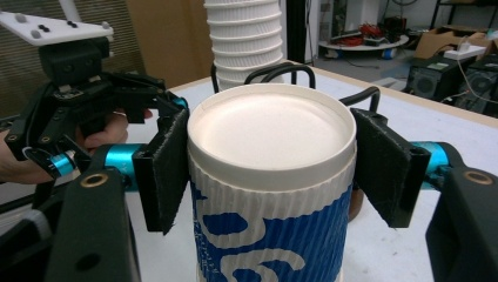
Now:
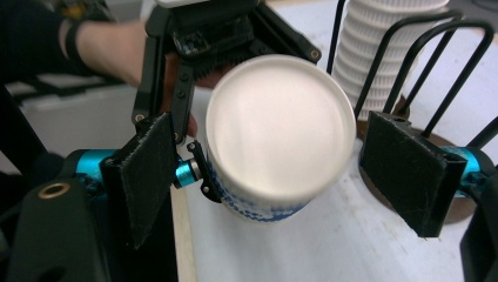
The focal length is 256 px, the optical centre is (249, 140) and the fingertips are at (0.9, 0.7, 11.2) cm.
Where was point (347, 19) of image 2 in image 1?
[220, 84]
